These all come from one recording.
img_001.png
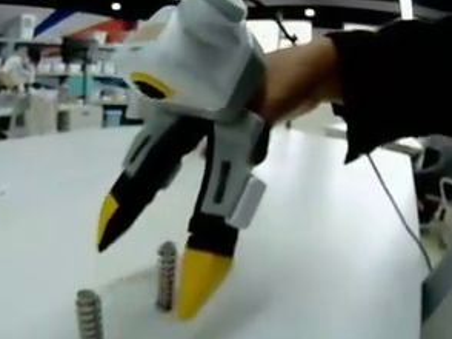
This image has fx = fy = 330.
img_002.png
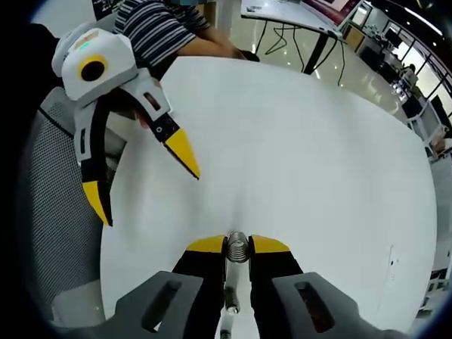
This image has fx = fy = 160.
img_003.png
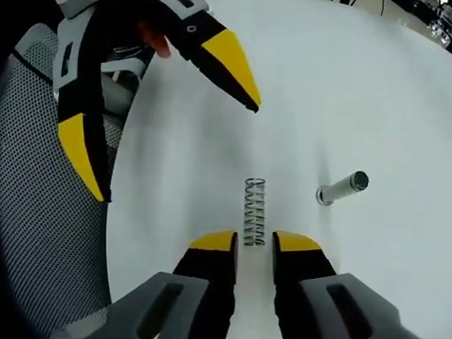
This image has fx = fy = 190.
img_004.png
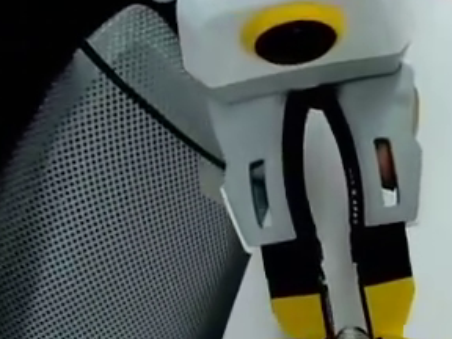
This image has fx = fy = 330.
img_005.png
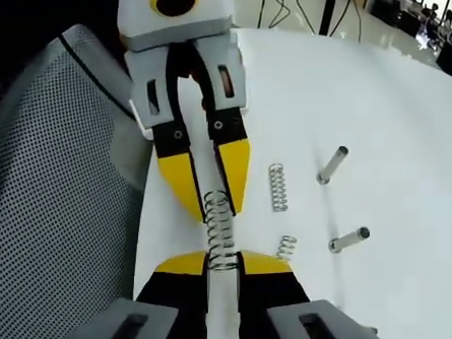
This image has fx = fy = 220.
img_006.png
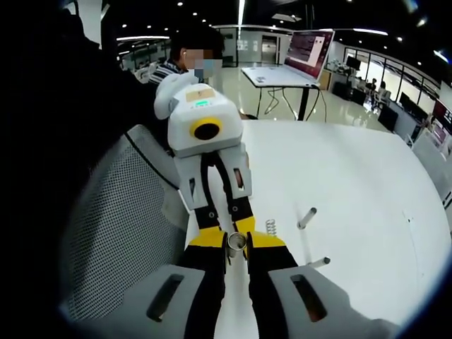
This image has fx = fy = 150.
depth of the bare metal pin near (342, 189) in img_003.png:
9.7 cm
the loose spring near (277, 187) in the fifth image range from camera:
23.3 cm
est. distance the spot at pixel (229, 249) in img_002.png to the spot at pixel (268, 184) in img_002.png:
14.0 cm
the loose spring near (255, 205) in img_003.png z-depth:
14.2 cm
